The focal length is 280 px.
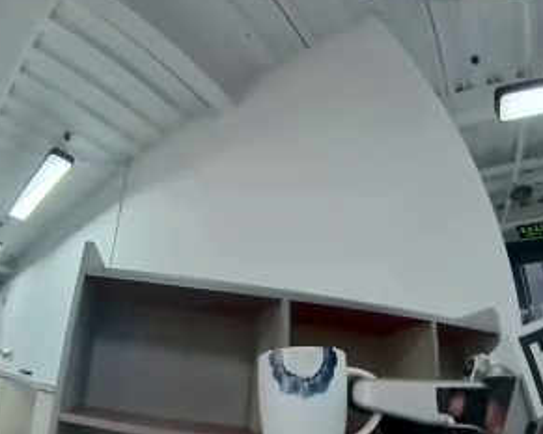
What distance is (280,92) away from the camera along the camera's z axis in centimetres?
168.3

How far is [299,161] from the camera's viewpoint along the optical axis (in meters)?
1.36

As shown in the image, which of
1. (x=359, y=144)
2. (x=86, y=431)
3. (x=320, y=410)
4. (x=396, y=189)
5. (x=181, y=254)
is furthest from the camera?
(x=181, y=254)

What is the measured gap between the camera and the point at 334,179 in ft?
4.00

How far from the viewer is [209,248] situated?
4.465 ft

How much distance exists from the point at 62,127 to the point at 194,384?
2351 mm

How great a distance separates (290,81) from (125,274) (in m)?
1.61

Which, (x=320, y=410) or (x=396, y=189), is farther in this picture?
(x=396, y=189)

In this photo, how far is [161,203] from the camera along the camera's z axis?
1.77 metres

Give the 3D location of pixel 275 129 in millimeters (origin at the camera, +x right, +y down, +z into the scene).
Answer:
(31, -445, 1552)

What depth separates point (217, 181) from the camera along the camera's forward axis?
1584 mm

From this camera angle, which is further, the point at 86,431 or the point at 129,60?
the point at 129,60

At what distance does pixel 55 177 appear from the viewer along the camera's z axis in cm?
182.4

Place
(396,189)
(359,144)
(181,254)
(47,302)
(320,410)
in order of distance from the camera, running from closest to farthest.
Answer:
(320,410) < (396,189) < (359,144) < (181,254) < (47,302)

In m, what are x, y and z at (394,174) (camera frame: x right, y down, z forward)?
(0.442, -0.163, 1.108)

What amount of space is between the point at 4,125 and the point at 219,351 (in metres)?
2.58

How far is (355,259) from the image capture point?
1008mm

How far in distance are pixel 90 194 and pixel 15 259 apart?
2527mm

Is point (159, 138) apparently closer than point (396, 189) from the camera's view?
No

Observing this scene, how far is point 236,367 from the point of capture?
1.544 ft

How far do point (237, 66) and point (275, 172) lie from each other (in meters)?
0.88

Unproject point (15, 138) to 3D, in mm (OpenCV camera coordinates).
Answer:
(-2034, -868, 1830)

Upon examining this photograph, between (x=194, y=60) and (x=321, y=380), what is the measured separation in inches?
69.38
